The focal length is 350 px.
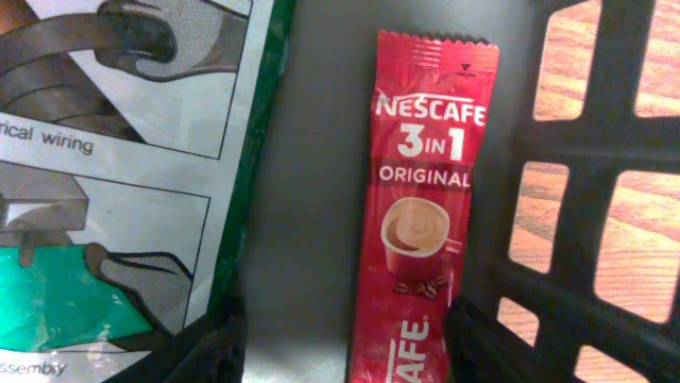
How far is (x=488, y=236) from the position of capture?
0.323ft

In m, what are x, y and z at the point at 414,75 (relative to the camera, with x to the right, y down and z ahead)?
(0.016, -0.026, 0.078)

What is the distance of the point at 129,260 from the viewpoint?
0.261ft

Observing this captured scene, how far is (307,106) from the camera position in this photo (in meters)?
0.091

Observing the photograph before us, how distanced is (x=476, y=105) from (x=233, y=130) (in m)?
0.057

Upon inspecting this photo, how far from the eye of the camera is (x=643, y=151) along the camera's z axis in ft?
0.208

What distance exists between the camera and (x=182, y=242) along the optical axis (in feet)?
0.269

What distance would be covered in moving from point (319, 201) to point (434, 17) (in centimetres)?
5.8

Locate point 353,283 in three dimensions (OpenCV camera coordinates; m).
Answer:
(0.003, 0.026, 0.099)

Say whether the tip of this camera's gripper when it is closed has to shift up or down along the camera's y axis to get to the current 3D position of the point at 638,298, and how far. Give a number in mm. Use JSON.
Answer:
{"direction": "down", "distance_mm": 19}

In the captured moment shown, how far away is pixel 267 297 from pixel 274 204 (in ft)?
0.085

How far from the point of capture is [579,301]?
2.81 inches

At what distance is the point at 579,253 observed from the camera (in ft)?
0.240

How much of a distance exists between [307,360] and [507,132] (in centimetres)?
8.6

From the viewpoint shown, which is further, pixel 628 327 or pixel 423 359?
pixel 423 359

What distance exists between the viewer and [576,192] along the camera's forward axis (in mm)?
75

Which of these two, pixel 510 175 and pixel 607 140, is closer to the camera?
pixel 607 140

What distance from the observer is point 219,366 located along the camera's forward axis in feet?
0.263

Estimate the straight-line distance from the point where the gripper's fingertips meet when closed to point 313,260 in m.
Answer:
0.016

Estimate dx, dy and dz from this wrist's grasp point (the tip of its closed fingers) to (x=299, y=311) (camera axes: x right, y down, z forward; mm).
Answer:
(-11, 0, 2)

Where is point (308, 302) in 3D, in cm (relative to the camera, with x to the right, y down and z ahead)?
(-1.0, 3.1, 9.7)

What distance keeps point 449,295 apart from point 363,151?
0.140 feet

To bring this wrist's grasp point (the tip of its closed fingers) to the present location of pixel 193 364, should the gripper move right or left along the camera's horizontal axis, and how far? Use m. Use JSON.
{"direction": "left", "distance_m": 0.028}
